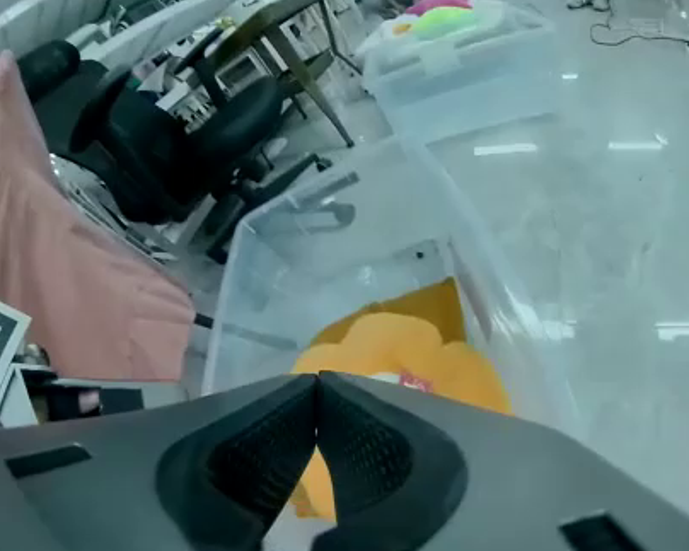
**Question:** Depth-wise, pixel 439,263 or pixel 357,270: which comes first?
**Answer:** pixel 439,263

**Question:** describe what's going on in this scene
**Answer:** a gripper is pointing down over a clear container with soft-looking yellow and mustard things in it. another clear container with brightly coloured stuff sits further back on a shiny floor. off to the left there's a black office chair, a pink cloth and some cluttered work areas.

**Question:** I want to know how far pixel 287,222 is from the camera. No need to be exact. Don't use digits.
**Answer:** fifty-six centimetres

**Question:** How far away does the bin at 289,243 sit from the point where this was shot? No need to be exact. Don't use digits.
**Answer:** sixty-one centimetres

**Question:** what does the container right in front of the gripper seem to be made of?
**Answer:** clear plastic

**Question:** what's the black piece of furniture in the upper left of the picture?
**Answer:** an office chair

**Question:** Between pixel 178,210 and pixel 352,147, which is at greater depth?
**Answer:** pixel 352,147

